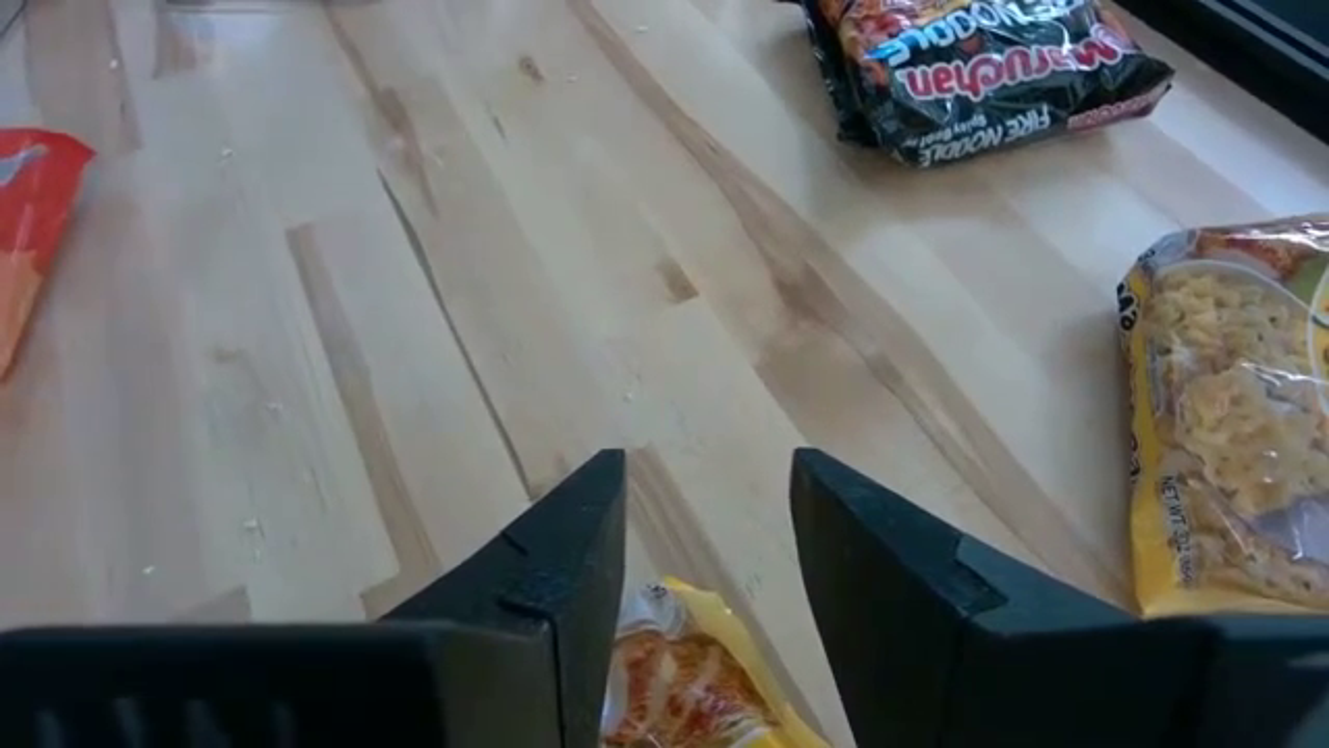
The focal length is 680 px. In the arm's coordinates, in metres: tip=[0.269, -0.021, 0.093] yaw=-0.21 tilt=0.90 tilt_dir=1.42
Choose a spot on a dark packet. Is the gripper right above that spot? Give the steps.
Dark packet: pixel (977, 61)
Spot straight below the gripper: (721, 596)
Offset right in the image ≈ 0.108 m
Offset up in the image ≈ 0.202 m
Image right, in the arm's axes = (cos(yaw), sin(yaw)) = (cos(-0.21), sin(-0.21)) = (0.978, -0.208)
Image up, in the arm's axes = (-sin(yaw), cos(yaw)) = (0.208, 0.978)
Move = offset right * image right + offset up * image up = 0.108 * (0.978, -0.208) + 0.202 * (0.208, 0.978) = (0.148, 0.175) m
Target = tip + move = (0.269, -0.021) + (0.148, 0.175) = (0.417, 0.154) m
Length of the move = sqrt(0.148^2 + 0.175^2) = 0.229 m
Lined up (within 0.02 m)? 0.229 >= 0.02, so no
